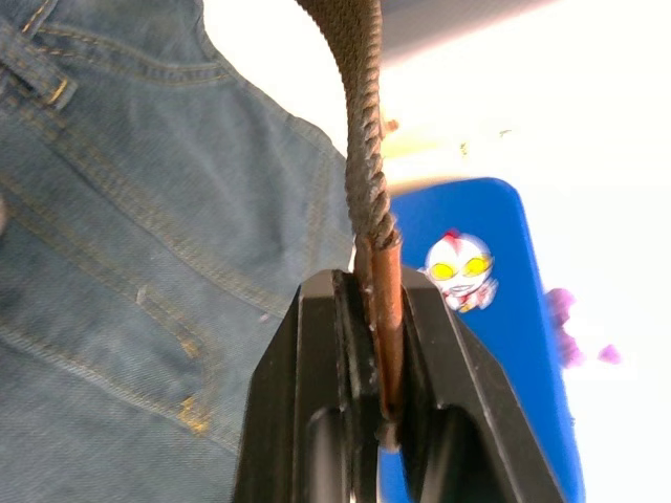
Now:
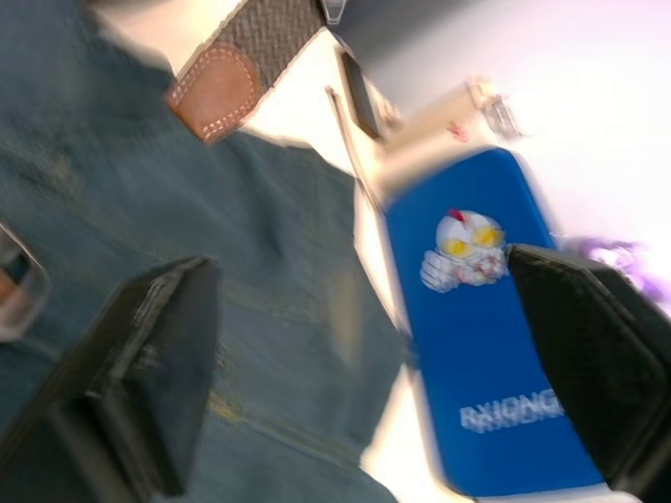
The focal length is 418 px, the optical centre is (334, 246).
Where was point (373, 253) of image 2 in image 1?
hidden
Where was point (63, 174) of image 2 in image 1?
[62, 104]
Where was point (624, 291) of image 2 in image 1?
on the gripper
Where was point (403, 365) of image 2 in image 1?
hidden
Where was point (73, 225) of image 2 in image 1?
[64, 172]
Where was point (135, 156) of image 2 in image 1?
[150, 101]
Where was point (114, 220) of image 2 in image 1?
[114, 174]
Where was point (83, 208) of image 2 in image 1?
[79, 152]
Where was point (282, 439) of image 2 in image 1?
hidden
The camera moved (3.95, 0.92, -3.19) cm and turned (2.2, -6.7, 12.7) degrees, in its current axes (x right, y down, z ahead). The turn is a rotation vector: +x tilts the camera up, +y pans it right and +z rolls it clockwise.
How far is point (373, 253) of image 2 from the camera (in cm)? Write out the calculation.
Same point in image 1: hidden, so can't triangulate
Estimated depth ≈ 46.7 cm
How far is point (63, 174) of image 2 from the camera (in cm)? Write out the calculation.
Same point in image 1: (62, 104)
Lens distortion: small
Without the rotation = (62, 104) rotated by (-2.2, 6.7, -12.7) degrees = (108, 183)
Disparity in x = 108 - 63 = 45 px
Pixels from centre = 108 - 334 = -226 px
Depth = (focal length · move right - pixels from centre · move ahead) / disparity = (418 · 3.95 - (-226) · (-3.19)) / 45 = (1651.1 - 720.94) / 45 = 930.16 / 45 = 20.7 cm
